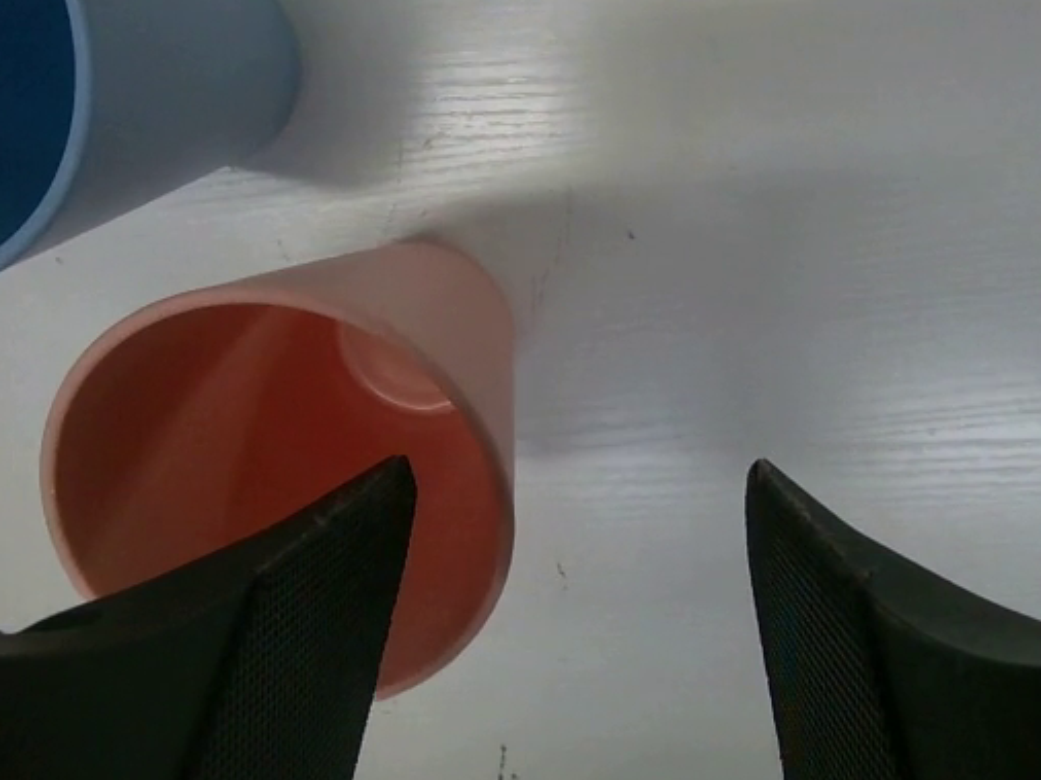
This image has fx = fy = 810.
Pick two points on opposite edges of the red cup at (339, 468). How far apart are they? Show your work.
Physical size ≈ 8.4 cm
Edge pixels: (41, 465), (513, 470)
Apparent size = √((513 − 41)² + (470 − 465)²) = 472 px
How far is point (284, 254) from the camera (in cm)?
26.1
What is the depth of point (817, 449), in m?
0.28
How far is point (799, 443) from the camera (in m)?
0.28
